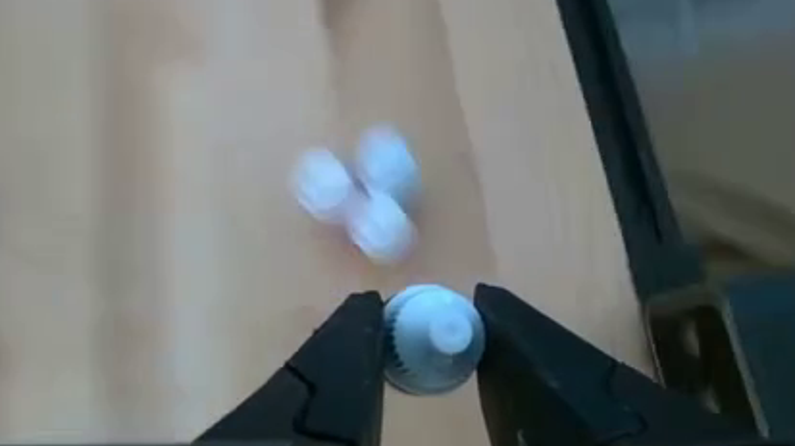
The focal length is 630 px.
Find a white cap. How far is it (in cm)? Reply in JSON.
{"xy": [434, 325], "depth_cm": 9.3}
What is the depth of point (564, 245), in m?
0.209
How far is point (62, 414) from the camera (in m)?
0.203
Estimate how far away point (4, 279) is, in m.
0.217
